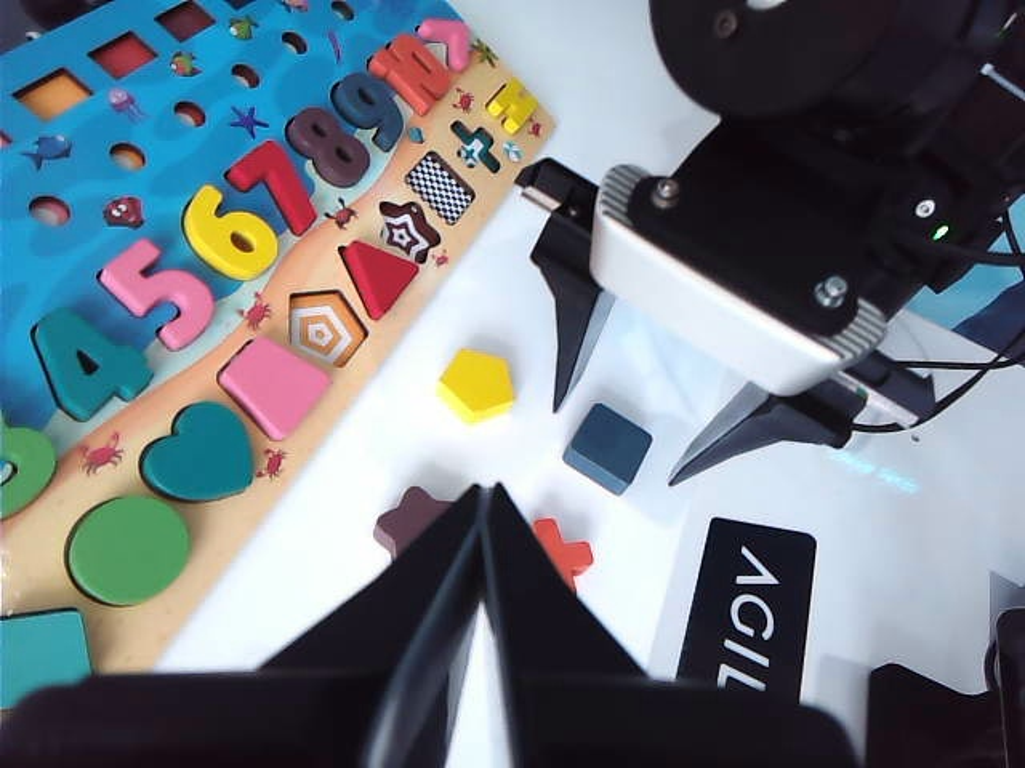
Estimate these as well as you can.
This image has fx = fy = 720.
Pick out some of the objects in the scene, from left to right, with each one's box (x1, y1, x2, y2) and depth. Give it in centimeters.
1. wooden puzzle board: [0, 0, 553, 672]; 29.6 cm
2. green circle block: [0, 422, 56, 520]; 23.5 cm
3. green circle block: [67, 496, 191, 606]; 24.3 cm
4. teal heart block: [139, 402, 253, 502]; 26.9 cm
5. yellow number six: [183, 184, 279, 280]; 31.0 cm
6. pink trapezoid block: [218, 338, 330, 440]; 29.2 cm
7. red triangle block: [341, 240, 418, 320]; 34.4 cm
8. dark brown star block: [373, 486, 452, 560]; 29.8 cm
9. yellow pentagon block: [437, 349, 516, 424]; 33.9 cm
10. red plus-shaped block: [533, 518, 593, 592]; 30.5 cm
11. dark blue cube: [562, 403, 652, 494]; 34.2 cm
12. black rectangular sign: [677, 518, 815, 701]; 37.2 cm

